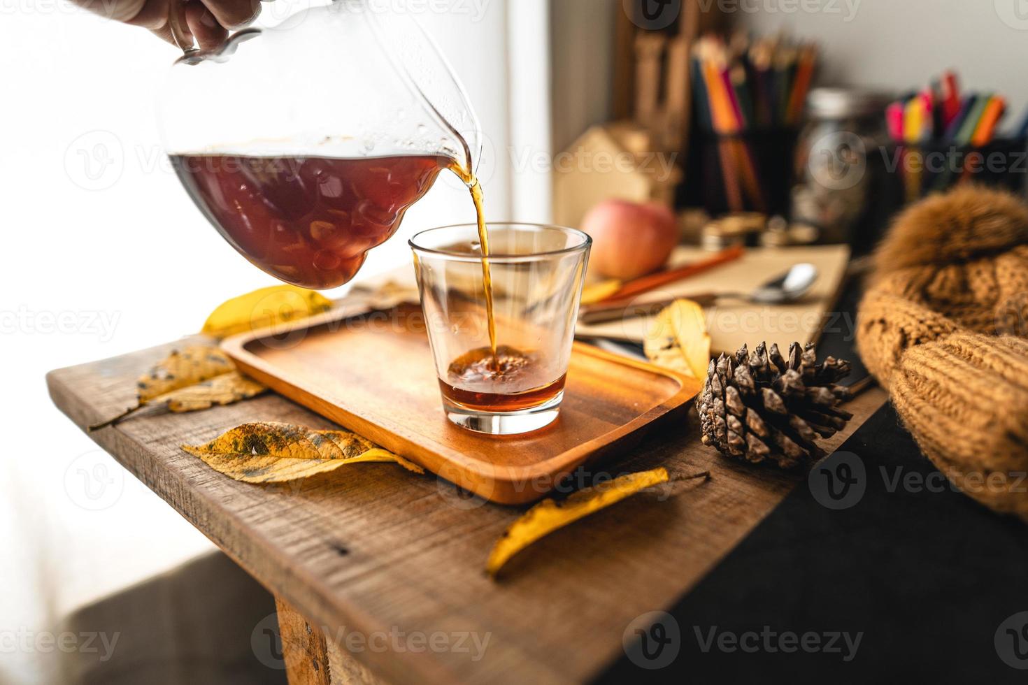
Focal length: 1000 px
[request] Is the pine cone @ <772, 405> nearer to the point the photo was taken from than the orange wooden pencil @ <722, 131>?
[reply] Yes
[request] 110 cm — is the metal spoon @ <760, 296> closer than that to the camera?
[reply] Yes
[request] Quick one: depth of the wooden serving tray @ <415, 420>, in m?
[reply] 0.454 m
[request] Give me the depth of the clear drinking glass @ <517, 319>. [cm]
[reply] 46.5 cm
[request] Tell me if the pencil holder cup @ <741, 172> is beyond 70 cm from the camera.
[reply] Yes
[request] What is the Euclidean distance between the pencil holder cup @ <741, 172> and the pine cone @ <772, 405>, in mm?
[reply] 473 mm
